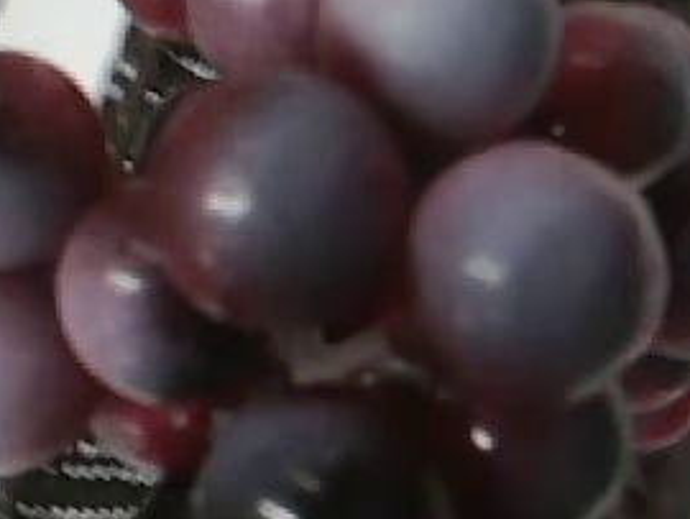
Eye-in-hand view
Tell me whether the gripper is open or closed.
No gripper is visible in this photo, so I can't tell.
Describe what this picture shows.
A slightly blurry close-up of a bunch of dark purple and red grapes, with a bright white patch in the upper left corner and dark, patterned areas behind them.
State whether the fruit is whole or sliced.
The fruit looks whole.
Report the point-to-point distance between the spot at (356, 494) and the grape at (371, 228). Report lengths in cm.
2.0 cm
